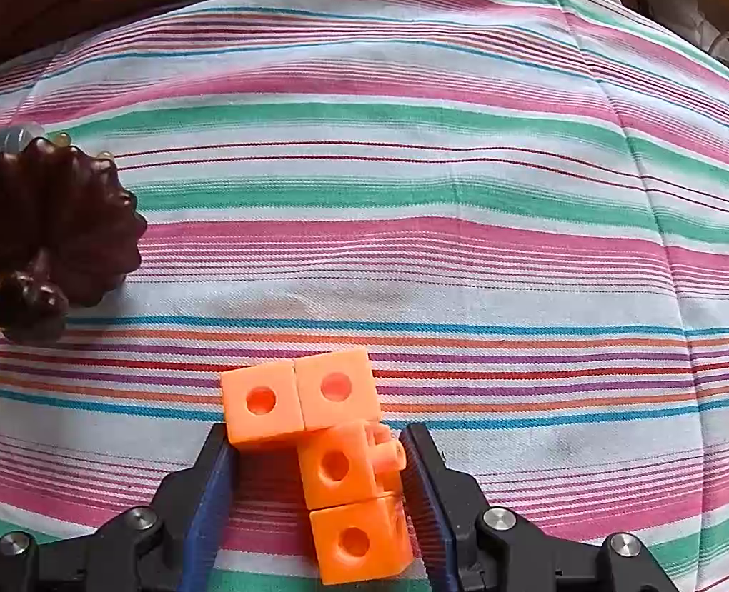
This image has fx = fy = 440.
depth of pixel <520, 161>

About 16.8 cm.

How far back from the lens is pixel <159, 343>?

Looks like 13.0 cm.

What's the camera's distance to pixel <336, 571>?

9.0 cm or so.

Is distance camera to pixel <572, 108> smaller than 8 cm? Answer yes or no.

no

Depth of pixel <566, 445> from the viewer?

Close to 12.2 cm.

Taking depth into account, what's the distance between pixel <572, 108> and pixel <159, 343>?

Somewhere around 20.9 cm.

